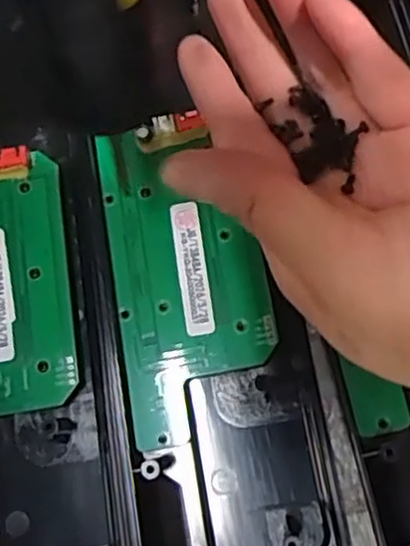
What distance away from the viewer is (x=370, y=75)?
18.7 cm

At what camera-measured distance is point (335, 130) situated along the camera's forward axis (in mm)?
194

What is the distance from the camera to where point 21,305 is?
9.81 inches

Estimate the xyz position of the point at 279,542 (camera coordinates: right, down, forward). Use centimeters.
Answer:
(2.5, 9.0, 23.2)

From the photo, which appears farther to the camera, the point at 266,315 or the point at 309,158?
the point at 266,315

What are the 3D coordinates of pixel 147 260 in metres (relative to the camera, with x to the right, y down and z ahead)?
(-0.021, -0.005, 0.248)

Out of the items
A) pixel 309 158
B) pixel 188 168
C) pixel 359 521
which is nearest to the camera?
pixel 188 168

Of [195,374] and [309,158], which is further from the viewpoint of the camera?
[195,374]

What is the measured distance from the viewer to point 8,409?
0.242 meters

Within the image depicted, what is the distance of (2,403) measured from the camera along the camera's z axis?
0.242 metres

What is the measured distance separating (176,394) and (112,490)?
0.039m

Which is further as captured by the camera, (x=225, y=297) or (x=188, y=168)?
(x=225, y=297)

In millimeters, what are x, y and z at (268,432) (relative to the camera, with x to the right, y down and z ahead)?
(22, 56, 242)

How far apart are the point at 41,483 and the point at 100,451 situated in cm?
2.3

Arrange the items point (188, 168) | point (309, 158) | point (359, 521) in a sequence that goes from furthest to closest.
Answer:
point (359, 521) → point (309, 158) → point (188, 168)

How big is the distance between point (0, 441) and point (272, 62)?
16.0cm

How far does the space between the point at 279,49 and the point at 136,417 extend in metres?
0.130

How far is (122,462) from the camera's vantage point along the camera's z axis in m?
0.231

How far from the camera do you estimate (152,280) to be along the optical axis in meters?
0.247

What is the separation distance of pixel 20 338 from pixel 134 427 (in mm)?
52

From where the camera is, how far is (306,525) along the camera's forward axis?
234 mm

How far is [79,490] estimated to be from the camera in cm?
24.2

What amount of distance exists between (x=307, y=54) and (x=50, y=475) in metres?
0.166
